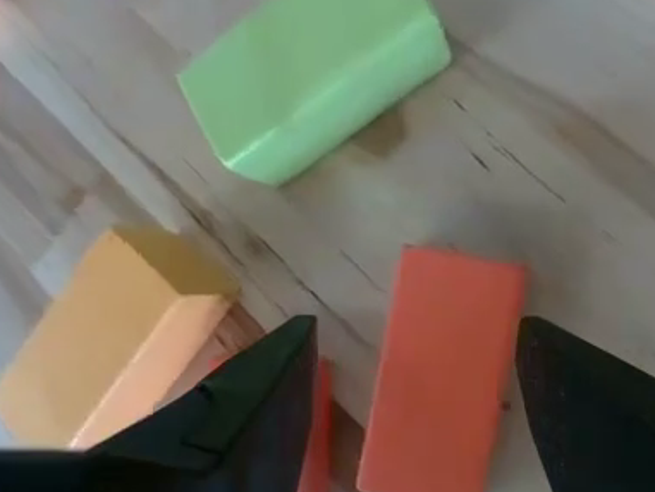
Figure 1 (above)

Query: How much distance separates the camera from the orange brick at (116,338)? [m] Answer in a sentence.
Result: The orange brick at (116,338) is at a depth of 0.144 metres.
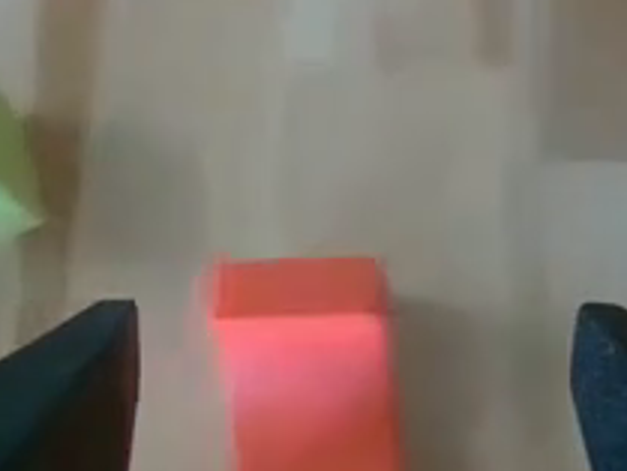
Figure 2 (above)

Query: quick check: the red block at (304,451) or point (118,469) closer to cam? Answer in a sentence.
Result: Of point (118,469) and the red block at (304,451), the one nearer the lens is point (118,469).
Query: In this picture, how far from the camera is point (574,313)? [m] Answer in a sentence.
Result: Seen from the camera, point (574,313) lies at a depth of 0.180 metres.
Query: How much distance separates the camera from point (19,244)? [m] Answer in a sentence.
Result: The scene depth at point (19,244) is 0.205 metres.
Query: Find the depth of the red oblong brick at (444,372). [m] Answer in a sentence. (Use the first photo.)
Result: From the look of it, the red oblong brick at (444,372) is 0.123 metres from the camera.
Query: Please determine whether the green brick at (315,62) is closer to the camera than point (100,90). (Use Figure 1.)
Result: yes
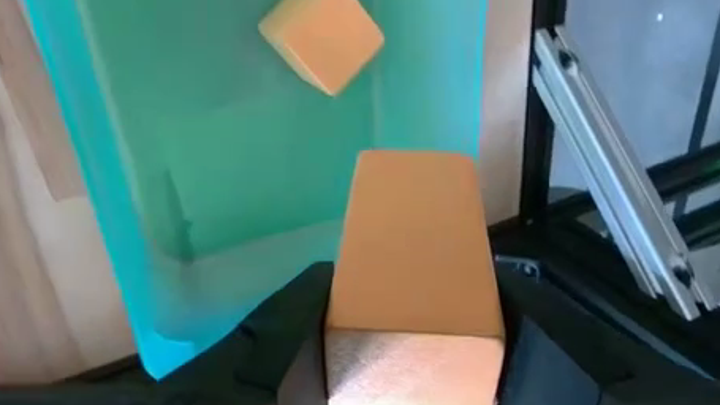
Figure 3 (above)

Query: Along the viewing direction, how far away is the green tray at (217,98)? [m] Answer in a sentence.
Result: The green tray at (217,98) is at a depth of 0.207 metres.
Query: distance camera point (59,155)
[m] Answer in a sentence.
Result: Point (59,155) lies at roughly 0.191 metres from the camera.
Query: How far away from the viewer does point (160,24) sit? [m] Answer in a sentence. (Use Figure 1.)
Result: The photo places point (160,24) at a depth of 0.180 metres.
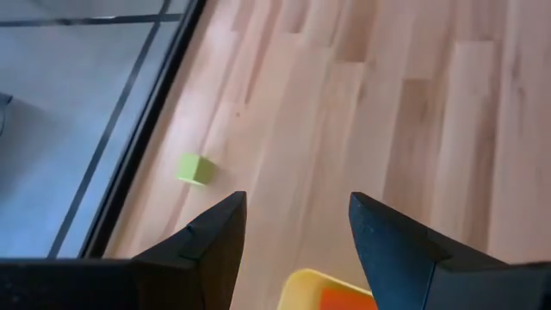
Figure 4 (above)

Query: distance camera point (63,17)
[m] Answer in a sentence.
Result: The photo places point (63,17) at a depth of 2.464 metres.
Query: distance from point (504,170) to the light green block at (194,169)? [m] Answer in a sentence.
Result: The distance of point (504,170) from the light green block at (194,169) is about 0.310 metres.
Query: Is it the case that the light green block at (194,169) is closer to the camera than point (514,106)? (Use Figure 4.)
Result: no
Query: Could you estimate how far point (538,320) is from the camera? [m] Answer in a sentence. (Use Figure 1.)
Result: The depth of point (538,320) is 0.101 metres.
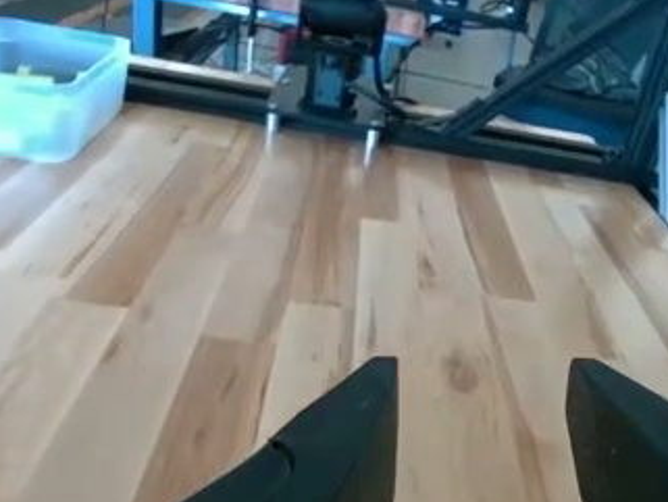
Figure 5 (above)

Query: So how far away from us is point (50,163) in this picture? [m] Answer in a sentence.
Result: In this image, the depth of point (50,163) is roughly 0.579 metres.
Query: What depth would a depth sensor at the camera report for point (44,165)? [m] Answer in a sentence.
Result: The scene depth at point (44,165) is 0.574 metres.
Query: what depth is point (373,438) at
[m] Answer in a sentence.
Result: Seen from the camera, point (373,438) lies at a depth of 0.077 metres.
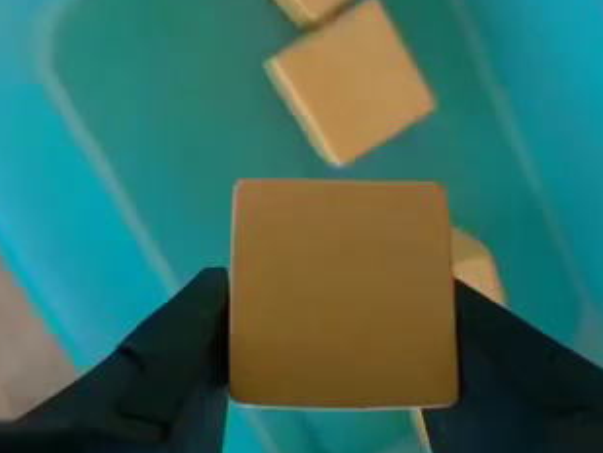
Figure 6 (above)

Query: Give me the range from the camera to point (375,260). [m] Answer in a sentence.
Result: From the lens, point (375,260) is about 0.086 metres away.
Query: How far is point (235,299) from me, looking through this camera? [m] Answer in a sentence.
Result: The depth of point (235,299) is 0.085 metres.
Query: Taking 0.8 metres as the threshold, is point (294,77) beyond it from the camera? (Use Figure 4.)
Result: no
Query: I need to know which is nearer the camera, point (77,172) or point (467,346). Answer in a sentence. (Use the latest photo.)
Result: Of point (467,346) and point (77,172), the one nearer the lens is point (467,346).
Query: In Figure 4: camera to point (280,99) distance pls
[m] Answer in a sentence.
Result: The estimated depth of point (280,99) from the camera is 0.346 metres.
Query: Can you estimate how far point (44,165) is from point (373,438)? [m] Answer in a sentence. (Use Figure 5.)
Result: As the crow flies, point (373,438) to point (44,165) is 0.555 metres.
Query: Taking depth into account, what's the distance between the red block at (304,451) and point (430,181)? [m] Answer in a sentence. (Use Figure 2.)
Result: The segment joining the red block at (304,451) and point (430,181) has a length of 0.059 metres.
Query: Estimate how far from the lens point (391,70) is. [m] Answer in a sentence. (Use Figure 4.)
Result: From the look of it, point (391,70) is 0.308 metres from the camera.
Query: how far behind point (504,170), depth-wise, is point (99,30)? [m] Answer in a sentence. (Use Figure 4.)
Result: The distance from the camera to point (99,30) exceeds that to point (504,170) by 1.953 metres.
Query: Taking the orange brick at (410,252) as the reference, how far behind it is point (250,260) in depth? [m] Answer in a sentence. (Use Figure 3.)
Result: The depth of point (250,260) exceeds that of the orange brick at (410,252) by 0.147 metres.
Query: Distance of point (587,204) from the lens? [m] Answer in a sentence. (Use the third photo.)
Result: Seen from the camera, point (587,204) lies at a depth of 0.291 metres.
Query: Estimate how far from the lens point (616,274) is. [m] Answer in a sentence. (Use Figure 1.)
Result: From where the picture was taken, point (616,274) is about 0.126 metres away.
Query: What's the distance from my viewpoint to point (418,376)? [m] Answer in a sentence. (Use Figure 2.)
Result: Point (418,376) is at a depth of 0.182 metres.
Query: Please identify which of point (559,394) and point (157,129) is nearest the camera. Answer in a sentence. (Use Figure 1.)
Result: Between point (559,394) and point (157,129), the one more in the foreground is point (559,394).
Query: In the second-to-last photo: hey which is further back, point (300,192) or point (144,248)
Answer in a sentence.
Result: Of the two, point (300,192) and point (144,248), the farther is point (300,192).
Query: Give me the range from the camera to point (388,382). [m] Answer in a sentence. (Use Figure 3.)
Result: The camera sees point (388,382) at a depth of 0.085 metres.
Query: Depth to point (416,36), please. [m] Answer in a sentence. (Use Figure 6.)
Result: From where the picture was taken, point (416,36) is about 0.180 metres away.
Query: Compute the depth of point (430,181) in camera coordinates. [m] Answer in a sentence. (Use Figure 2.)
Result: The photo places point (430,181) at a depth of 0.192 metres.
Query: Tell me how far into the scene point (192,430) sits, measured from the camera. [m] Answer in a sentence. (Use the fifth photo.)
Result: Point (192,430) sits 0.328 metres from the camera.
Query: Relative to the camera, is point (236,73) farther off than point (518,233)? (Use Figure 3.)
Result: no
